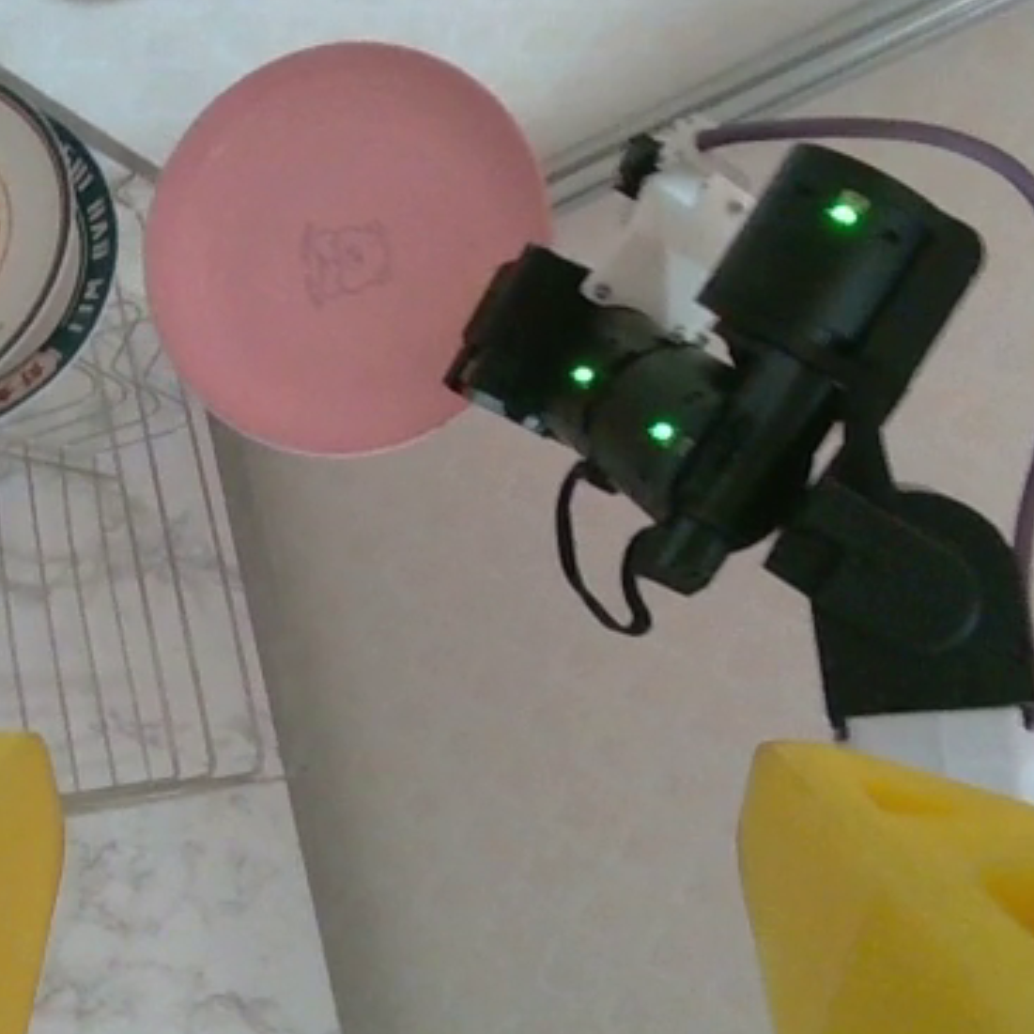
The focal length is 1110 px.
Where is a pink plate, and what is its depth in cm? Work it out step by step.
Position in the image: (342, 204)
Endpoints: (242, 431), (430, 56)
Size in pixels = sqrt((430 - 242)^2 + (431 - 56)^2) = 419 px
Physical size: about 19.6 cm
Depth = focal length * physical size / size in pixels = 1110 * 19.6 / 419 = 51.9 cm
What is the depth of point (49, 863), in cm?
9.3
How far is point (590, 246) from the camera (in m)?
0.847
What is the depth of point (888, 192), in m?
0.326
